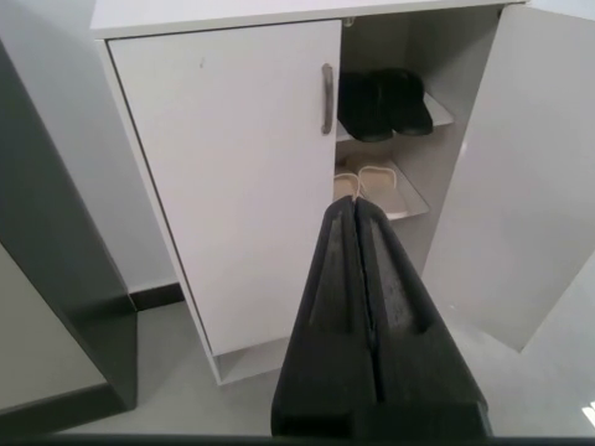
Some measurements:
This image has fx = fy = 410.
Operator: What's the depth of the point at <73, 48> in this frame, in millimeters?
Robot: Approx. 651 millimeters.
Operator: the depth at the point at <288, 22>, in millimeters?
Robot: Approx. 431 millimeters.
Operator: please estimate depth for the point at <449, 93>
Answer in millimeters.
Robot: Approx. 670 millimeters.
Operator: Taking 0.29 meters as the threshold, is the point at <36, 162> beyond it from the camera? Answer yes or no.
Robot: Yes.
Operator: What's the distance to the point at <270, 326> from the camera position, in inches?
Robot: Approx. 32.4 inches.
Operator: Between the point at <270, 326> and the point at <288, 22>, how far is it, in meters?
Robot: Approx. 0.574 meters.
